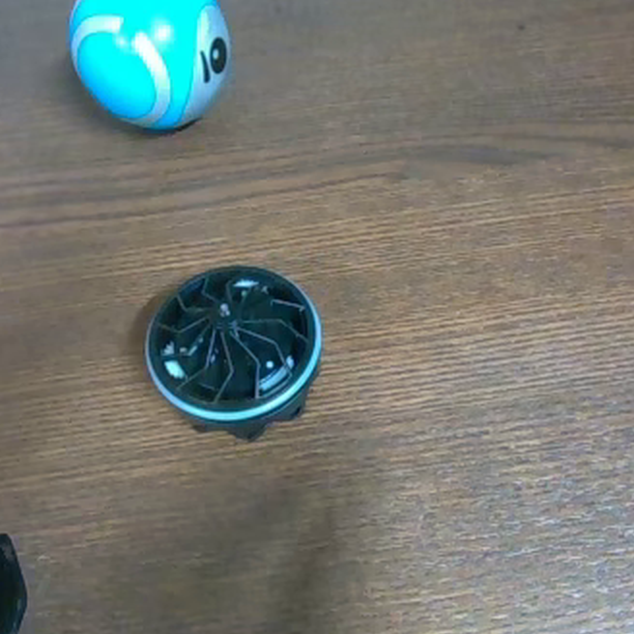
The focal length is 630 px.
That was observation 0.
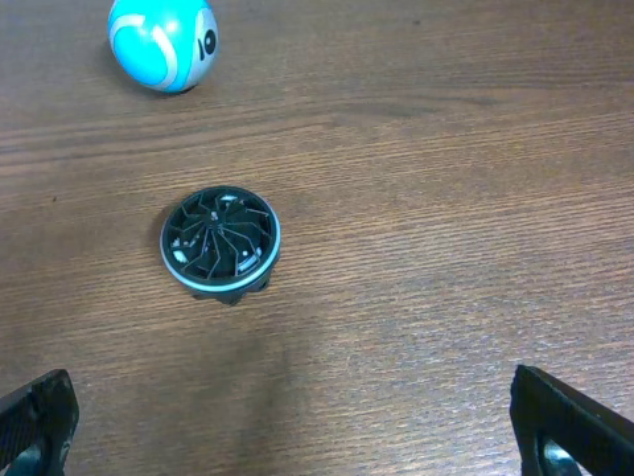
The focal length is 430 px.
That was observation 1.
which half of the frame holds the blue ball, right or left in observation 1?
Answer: left
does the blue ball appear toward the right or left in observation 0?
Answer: left
